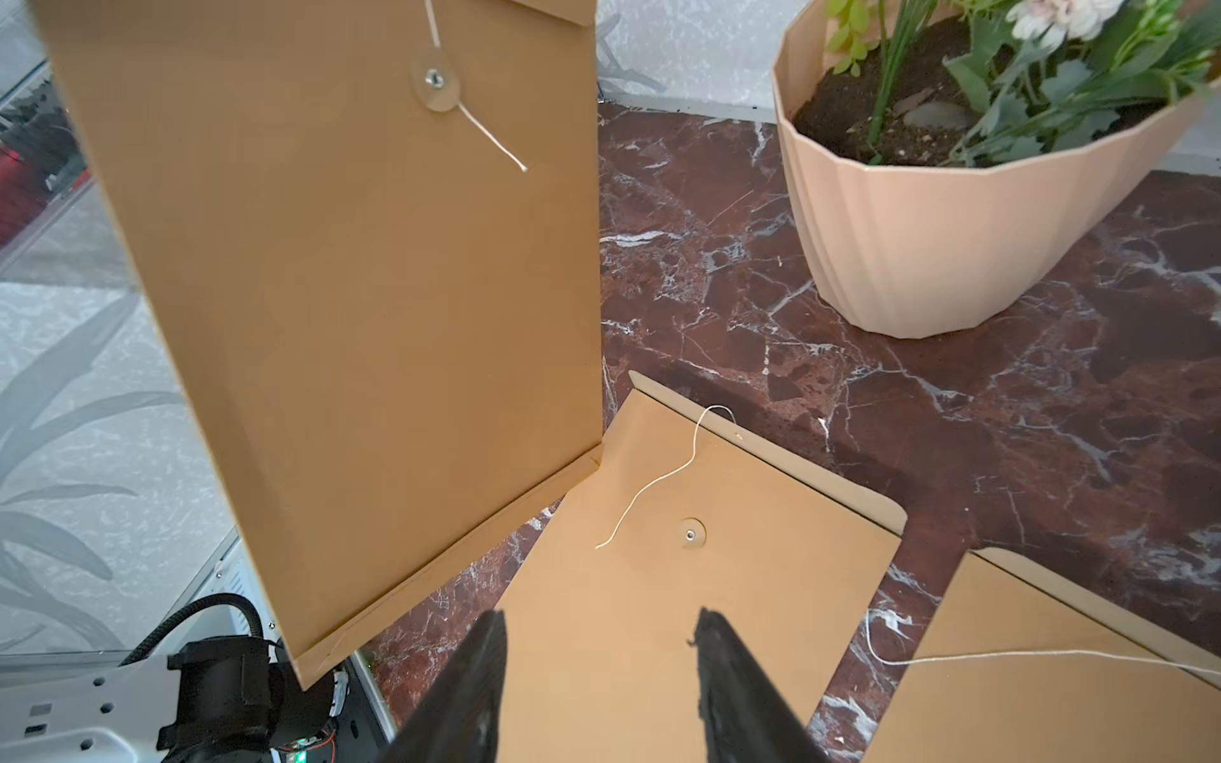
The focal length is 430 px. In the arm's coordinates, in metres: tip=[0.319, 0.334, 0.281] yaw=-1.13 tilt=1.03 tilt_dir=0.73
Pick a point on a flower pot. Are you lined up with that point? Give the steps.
Flower pot: at (926, 245)
Going straight down, the gripper lands at: (757, 637)
Error right in the picture ≈ 0.135 m
Error up in the picture ≈ 0.178 m
Picture right, in the arm's axes = (cos(yaw), sin(yaw)) = (cos(-1.13), sin(-1.13)) = (0.427, -0.904)
Picture up, in the arm's axes = (-sin(yaw), cos(yaw)) = (0.904, 0.427)
Move = error right × picture right + error up × picture up = 0.135 × (0.427, -0.904) + 0.178 × (0.904, 0.427) = (0.219, -0.046) m
New position = tip + move = (0.319, 0.334) + (0.219, -0.046) = (0.538, 0.288) m
Distance to move = √(0.219² + (-0.046)²) = 0.224 m
Lined up (within 0.02 m)? 0.224 ≥ 0.02, so no
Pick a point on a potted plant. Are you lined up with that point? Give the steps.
Potted plant: at (994, 117)
Going straight down, the gripper lands at: (757, 637)
Error right in the picture ≈ 0.172 m
Error up in the picture ≈ 0.216 m
Picture right, in the arm's axes = (cos(yaw), sin(yaw)) = (cos(-1.13), sin(-1.13)) = (0.427, -0.904)
Picture up, in the arm's axes = (-sin(yaw), cos(yaw)) = (0.904, 0.427)
Move = error right × picture right + error up × picture up = 0.172 × (0.427, -0.904) + 0.216 × (0.904, 0.427) = (0.269, -0.063) m
New position = tip + move = (0.319, 0.334) + (0.269, -0.063) = (0.588, 0.271) m
Distance to move = √(0.269² + (-0.063)²) = 0.276 m
Lined up (within 0.02 m)? 0.276 ≥ 0.02, so no
